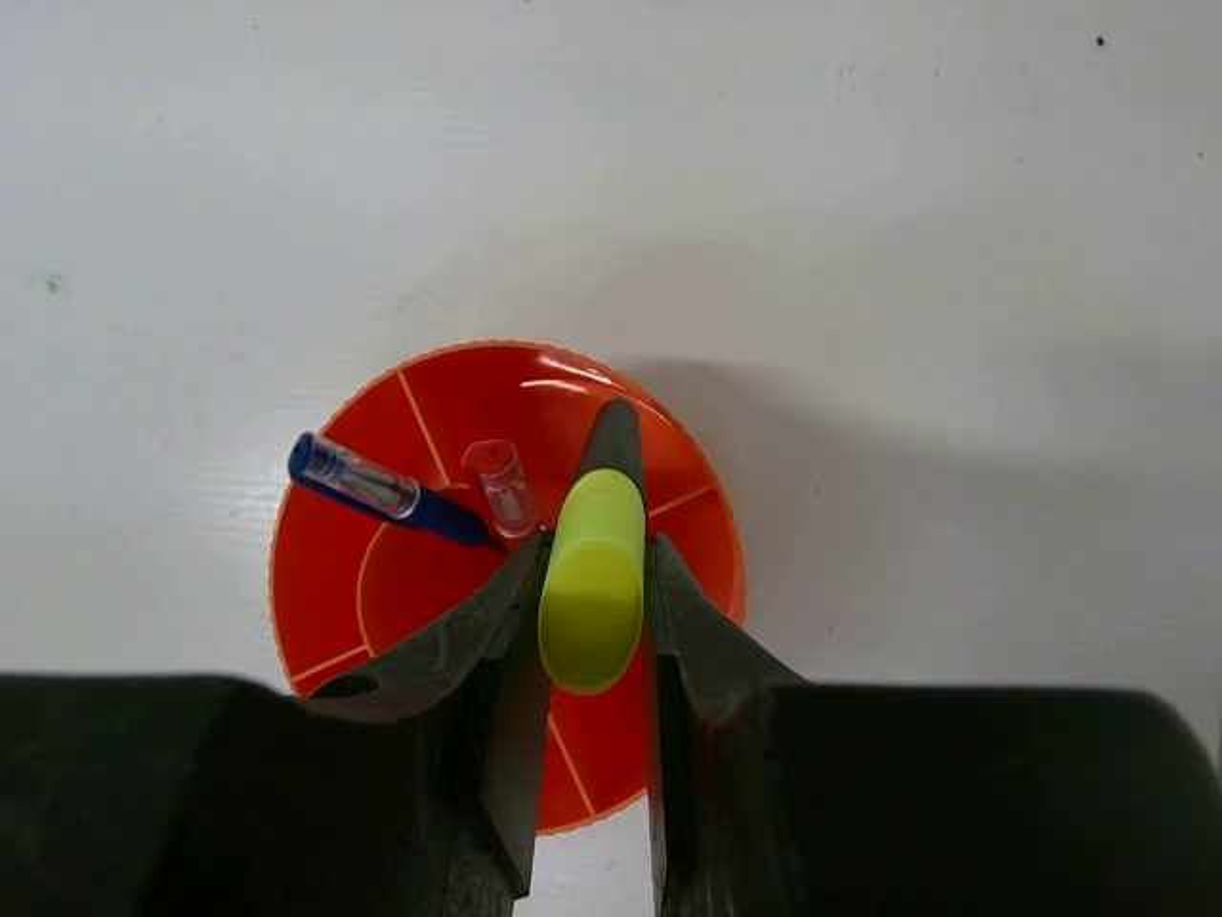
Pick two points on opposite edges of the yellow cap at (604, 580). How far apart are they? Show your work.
Actual span ≈ 1.5 cm
Edges: (546, 578), (641, 582)
Span in the image = √((641 − 546)² + (582 − 578)²) = 95 px
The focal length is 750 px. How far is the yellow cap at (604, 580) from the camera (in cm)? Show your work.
Distance = focal length × actual span / span in the image = 750 × 1.5 / 95 = 11.8 cm
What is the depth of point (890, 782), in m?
0.032
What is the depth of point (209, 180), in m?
0.349
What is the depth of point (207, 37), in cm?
35.1
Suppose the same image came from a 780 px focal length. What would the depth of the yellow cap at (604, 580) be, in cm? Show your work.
Distance = focal length × actual span / span in the image = 780 × 1.5 / 95 = 12.3 cm
